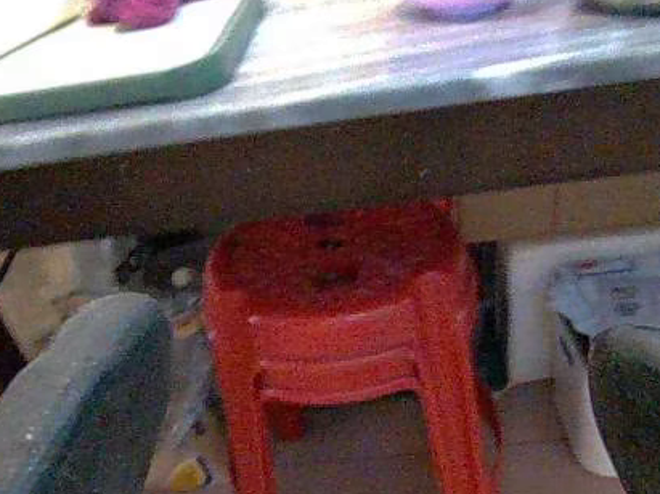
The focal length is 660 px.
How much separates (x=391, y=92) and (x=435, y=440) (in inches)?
17.87

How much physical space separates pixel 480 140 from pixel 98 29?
34.1cm

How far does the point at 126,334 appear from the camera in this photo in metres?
0.08

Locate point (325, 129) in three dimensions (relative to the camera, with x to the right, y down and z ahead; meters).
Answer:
(-0.003, -0.077, 0.438)

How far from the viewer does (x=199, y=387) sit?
3.105 ft

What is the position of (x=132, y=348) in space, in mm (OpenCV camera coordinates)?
(-25, 13, 83)

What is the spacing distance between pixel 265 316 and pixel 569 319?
0.46 meters

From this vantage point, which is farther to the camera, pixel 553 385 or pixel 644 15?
pixel 553 385

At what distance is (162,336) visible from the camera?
0.10 m

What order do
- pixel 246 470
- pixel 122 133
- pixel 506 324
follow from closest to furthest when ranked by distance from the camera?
pixel 122 133 → pixel 246 470 → pixel 506 324

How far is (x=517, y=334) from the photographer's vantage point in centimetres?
106.9

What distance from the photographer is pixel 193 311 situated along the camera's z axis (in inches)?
35.79

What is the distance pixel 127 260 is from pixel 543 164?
0.75 meters

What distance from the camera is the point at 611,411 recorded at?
9.4 cm

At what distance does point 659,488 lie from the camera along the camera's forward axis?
0.08 meters

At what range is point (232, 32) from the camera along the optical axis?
1.598ft

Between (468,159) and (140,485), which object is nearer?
(140,485)

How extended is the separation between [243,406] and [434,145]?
41.3cm

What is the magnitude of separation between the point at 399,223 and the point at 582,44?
0.37m

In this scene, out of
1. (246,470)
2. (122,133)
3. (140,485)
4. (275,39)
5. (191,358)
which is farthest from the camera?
(191,358)

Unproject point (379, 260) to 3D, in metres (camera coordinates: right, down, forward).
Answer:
(0.053, 0.015, 0.698)

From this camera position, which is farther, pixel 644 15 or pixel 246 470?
pixel 246 470

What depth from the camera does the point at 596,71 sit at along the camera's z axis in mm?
388
